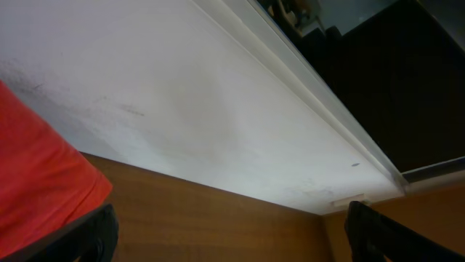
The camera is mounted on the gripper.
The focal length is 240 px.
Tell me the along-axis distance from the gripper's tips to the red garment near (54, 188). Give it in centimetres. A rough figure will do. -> 14 centimetres
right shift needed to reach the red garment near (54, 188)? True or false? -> false
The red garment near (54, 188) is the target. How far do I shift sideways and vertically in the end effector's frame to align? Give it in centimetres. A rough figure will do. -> left by 20 centimetres; down by 10 centimetres
